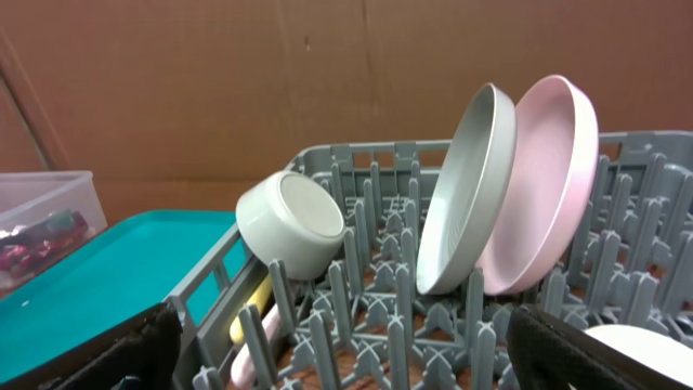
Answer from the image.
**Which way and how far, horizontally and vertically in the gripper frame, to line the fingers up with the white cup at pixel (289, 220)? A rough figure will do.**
5 cm left / 8 cm down.

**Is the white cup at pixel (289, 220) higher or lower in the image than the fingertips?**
Higher.

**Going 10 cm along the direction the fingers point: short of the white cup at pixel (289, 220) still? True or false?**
True.

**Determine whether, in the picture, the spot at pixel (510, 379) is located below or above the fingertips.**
Below.

